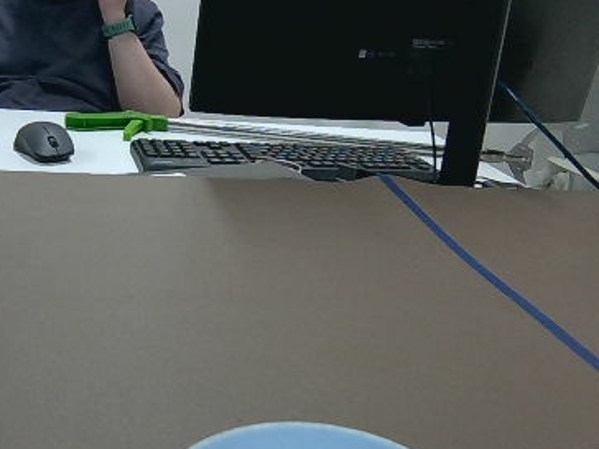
**What's the camera's distance to the surface at (x=589, y=252)?**
599 millimeters.

**Distance of the surface at (x=333, y=96) from the lens?**
About 791 millimeters from the camera.

**What depth does the camera see the surface at (x=517, y=99) at?**
898 millimeters from the camera.

**The surface at (x=504, y=262) is how far from the surface at (x=234, y=408)?**
It comes to 287 millimeters.

**Roughly how far is the surface at (x=333, y=96) from the surface at (x=517, y=99) in the actual scene?**
roughly 242 millimeters

**Camera-to-surface at (x=351, y=94) range?**
It's 799 millimeters away.

**How much greater is the camera distance to the surface at (x=504, y=262) than to the surface at (x=234, y=408)?**
Around 219 millimeters deeper.

